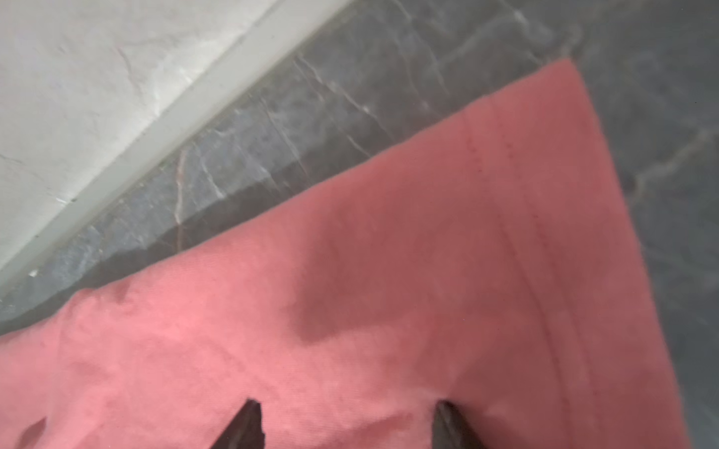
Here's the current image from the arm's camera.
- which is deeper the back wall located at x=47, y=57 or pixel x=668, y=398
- That's the back wall located at x=47, y=57.
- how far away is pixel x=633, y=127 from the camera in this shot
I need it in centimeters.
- 7.7 cm or so.
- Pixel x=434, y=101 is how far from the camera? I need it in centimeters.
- Somewhere near 9.6 cm.
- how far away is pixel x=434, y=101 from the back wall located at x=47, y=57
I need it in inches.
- 5.5 in or so.
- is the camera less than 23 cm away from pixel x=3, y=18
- Yes
